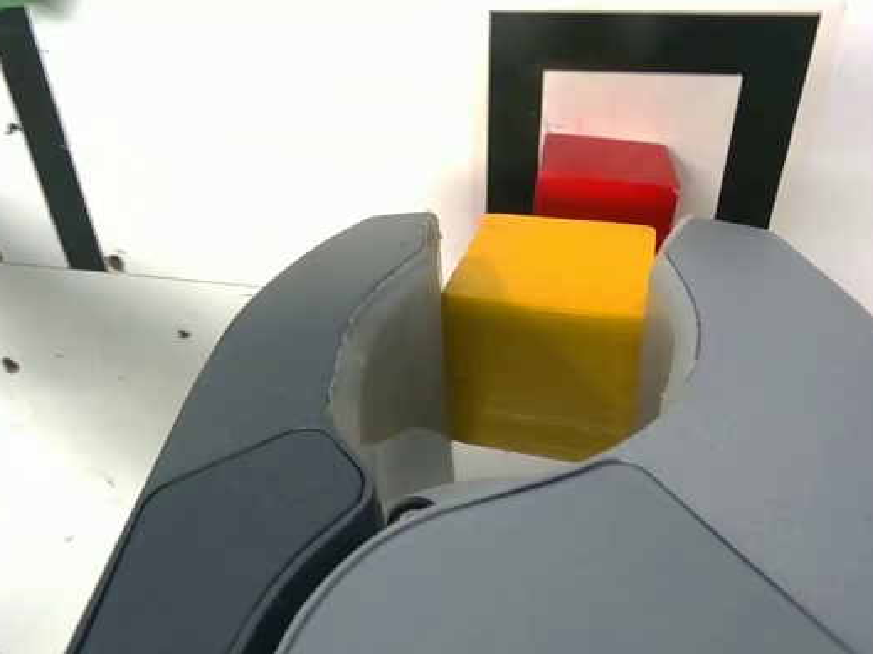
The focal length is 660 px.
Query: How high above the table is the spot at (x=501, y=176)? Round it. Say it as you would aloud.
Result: Zero inches.
